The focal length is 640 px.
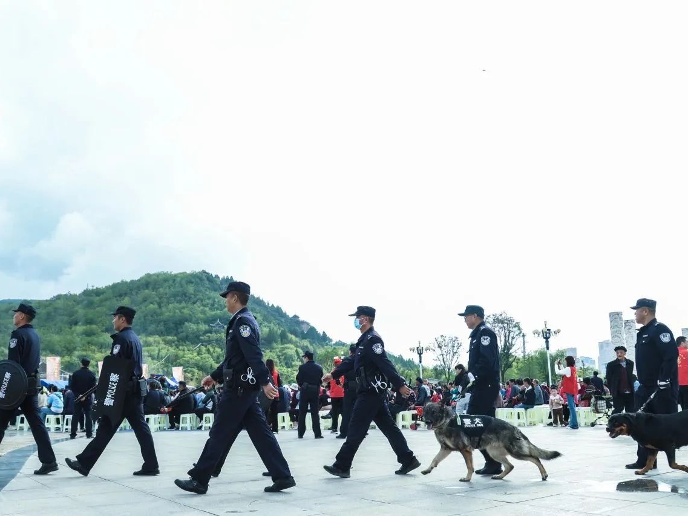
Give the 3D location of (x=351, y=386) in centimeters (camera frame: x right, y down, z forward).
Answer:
(8, 148, 733)

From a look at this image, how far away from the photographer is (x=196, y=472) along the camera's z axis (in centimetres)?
568

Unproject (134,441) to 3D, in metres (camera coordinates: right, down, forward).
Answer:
(-4.71, 4.13, 14.29)

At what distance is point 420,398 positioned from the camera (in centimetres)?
1869

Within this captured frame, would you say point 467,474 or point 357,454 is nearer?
point 467,474

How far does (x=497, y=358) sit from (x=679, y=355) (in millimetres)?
7488

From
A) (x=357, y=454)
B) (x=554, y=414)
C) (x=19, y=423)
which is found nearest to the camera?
(x=357, y=454)

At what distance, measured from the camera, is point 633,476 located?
622cm

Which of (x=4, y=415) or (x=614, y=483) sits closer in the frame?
(x=614, y=483)

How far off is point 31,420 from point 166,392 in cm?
1841

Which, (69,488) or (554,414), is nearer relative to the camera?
(69,488)

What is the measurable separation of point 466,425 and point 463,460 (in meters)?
2.49

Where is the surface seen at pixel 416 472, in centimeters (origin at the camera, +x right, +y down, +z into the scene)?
(81, 242, 715)

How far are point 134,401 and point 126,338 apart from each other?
0.71 metres

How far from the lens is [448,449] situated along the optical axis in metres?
6.52

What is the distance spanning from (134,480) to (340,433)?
711cm

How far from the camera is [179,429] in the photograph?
67.1ft

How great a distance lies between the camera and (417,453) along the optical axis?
990 centimetres

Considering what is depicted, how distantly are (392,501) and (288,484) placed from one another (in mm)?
1061

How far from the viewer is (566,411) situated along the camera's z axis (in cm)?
1882

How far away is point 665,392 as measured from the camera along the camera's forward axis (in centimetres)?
683

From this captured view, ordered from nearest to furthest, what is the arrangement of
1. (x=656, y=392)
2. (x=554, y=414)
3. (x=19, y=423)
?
1. (x=656, y=392)
2. (x=554, y=414)
3. (x=19, y=423)

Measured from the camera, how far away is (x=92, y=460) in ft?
23.0
